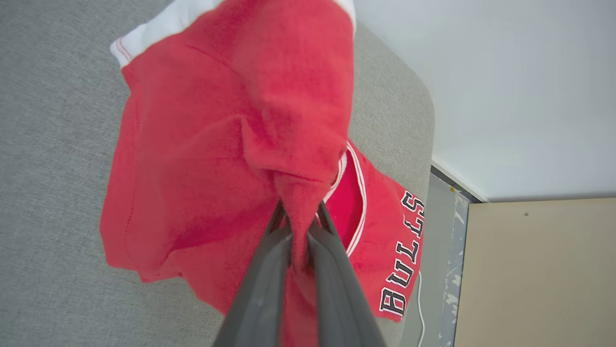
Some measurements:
farther from camera: the spot at <68, 329> than the spot at <479, 207>? Answer yes or no. Answer: no
Which one is less deep in the scene, the spot at <451, 157> or the spot at <548, 72>? Tell me briefly. Answer: The spot at <548, 72> sits closer.
How much farther into the scene does the spot at <412, 159> lie than the spot at <388, 283>? Roughly is fine. Tell me briefly. Answer: by 94 mm
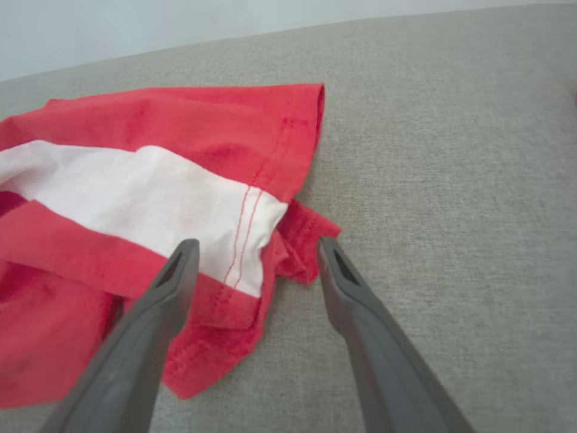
farther from camera: the spot at <467, 276> than the spot at <411, 67>? Answer yes or no. Answer: no
Which one is less deep in the scene, the spot at <234, 187> or the spot at <565, 58>? Tell me briefly. Answer: The spot at <234, 187> sits closer.
How much farther into the scene does the spot at <352, 232> lie than the spot at <201, 370>? Roughly is fine. Tell me briefly. Answer: by 35 mm
